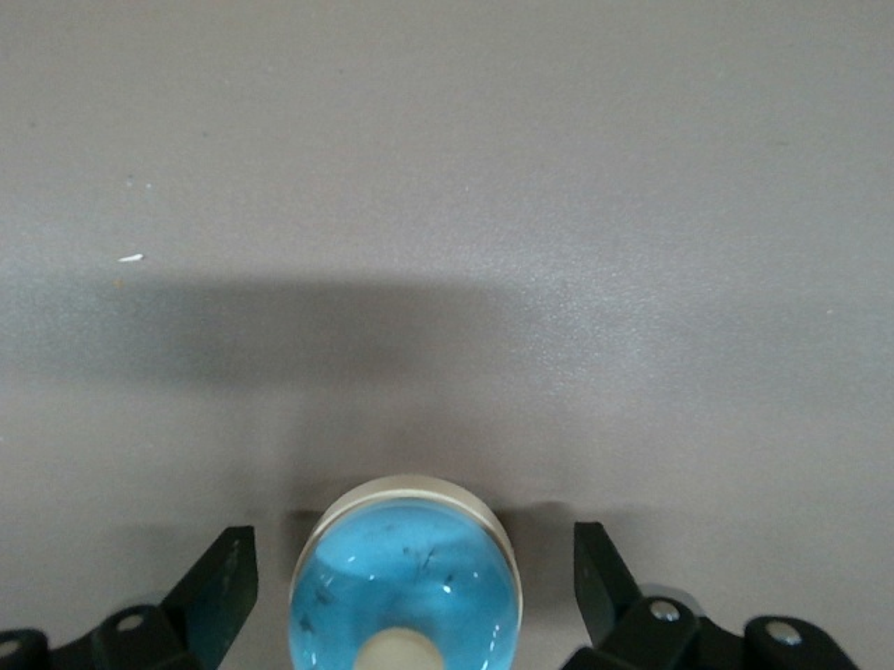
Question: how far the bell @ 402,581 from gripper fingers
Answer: 4.2 cm

